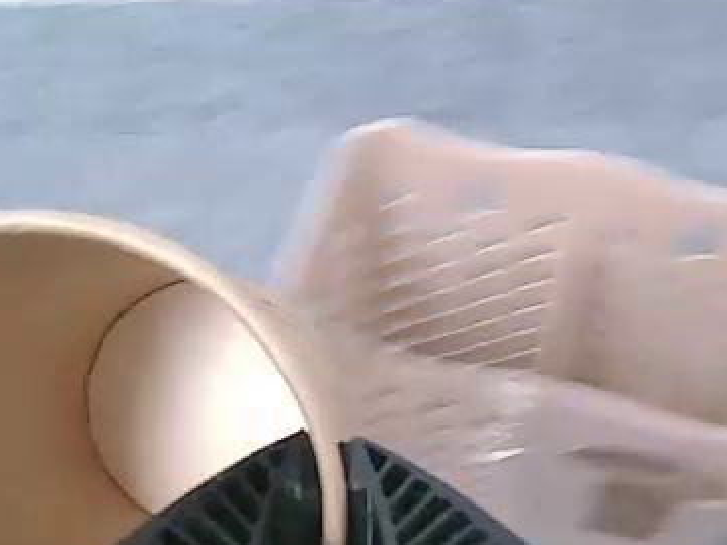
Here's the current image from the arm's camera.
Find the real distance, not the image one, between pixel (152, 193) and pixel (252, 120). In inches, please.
about 2.6 inches
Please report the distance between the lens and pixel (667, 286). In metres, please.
about 0.300 metres
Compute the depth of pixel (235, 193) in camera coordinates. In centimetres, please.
about 45.5 centimetres
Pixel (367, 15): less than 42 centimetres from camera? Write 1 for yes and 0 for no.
0
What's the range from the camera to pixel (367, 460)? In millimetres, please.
about 120 millimetres
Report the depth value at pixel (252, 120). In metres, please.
about 0.484 metres
